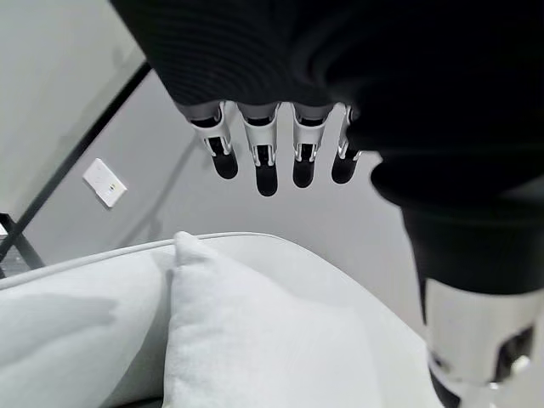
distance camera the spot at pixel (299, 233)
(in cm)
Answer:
around 65.8 centimeters
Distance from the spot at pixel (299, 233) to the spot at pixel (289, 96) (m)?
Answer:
around 0.585 meters
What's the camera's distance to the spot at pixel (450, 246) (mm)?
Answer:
around 61 millimeters
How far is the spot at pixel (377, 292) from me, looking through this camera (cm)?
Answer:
around 59.4 centimeters
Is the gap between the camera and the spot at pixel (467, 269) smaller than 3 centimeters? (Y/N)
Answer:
N
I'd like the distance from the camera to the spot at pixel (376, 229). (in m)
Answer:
around 0.601 meters
